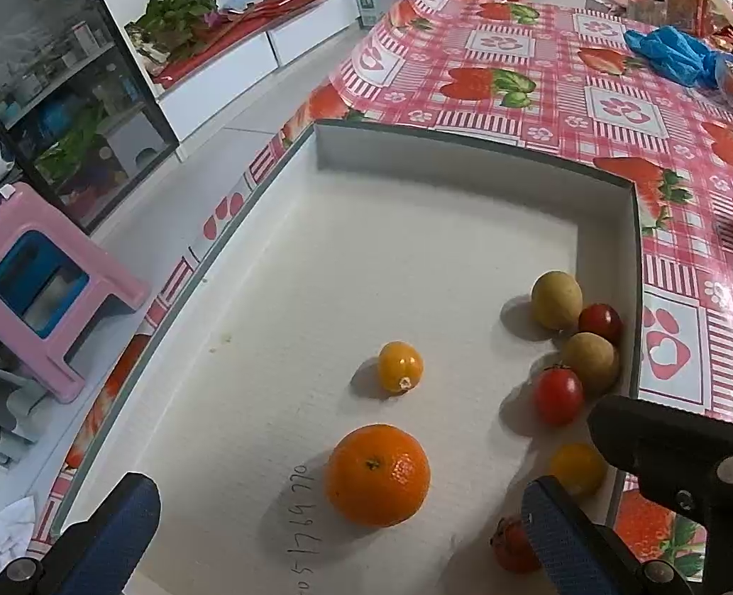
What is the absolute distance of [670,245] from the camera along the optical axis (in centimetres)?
23.0

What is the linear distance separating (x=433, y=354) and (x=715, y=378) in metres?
0.158

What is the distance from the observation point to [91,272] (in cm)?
89.3

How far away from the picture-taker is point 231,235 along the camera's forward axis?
0.759 ft

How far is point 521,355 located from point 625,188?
4.90 inches

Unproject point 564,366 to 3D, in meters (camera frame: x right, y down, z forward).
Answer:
(0.087, 0.028, 0.176)

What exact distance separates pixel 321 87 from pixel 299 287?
0.591 ft

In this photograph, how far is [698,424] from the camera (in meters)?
0.064

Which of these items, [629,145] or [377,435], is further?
[629,145]

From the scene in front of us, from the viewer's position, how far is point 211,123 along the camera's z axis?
4.752ft

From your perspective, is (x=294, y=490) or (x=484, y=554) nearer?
(x=484, y=554)

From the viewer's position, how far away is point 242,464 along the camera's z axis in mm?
184

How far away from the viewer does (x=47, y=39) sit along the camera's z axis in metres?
0.863

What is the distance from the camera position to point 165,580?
0.152m

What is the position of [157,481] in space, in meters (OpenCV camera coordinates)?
(-0.102, 0.088, 0.183)

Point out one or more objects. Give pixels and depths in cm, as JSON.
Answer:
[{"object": "large orange", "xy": [379, 475], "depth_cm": 14.2}]

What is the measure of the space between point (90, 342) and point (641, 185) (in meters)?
1.180

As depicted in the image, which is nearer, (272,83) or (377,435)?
(377,435)
